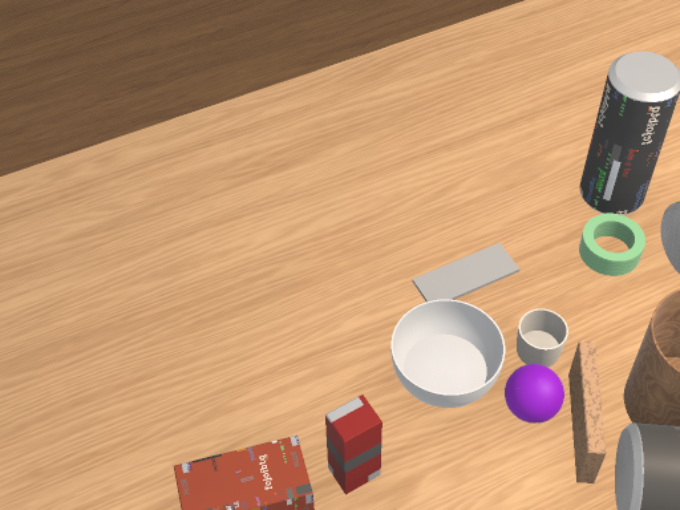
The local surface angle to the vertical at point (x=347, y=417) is 90°.
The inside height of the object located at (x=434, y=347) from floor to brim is 3.1 centimetres.
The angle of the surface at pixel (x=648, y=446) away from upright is 84°.
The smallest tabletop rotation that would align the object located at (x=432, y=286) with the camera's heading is 65°.
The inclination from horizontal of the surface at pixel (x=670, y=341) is 90°.
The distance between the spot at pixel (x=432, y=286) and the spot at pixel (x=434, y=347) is 5.6 centimetres.
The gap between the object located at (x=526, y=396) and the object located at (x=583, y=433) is 0.8 centimetres.
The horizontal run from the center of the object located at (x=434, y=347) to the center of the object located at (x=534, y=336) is 7.2 centimetres.
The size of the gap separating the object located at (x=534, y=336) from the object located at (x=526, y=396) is 1.2 centimetres.
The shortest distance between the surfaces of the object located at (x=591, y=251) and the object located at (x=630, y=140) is 1.1 centimetres.
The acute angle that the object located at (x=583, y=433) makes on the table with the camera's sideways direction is 86°.
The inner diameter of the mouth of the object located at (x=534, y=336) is 3.3 centimetres.
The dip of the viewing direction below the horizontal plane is 52°.
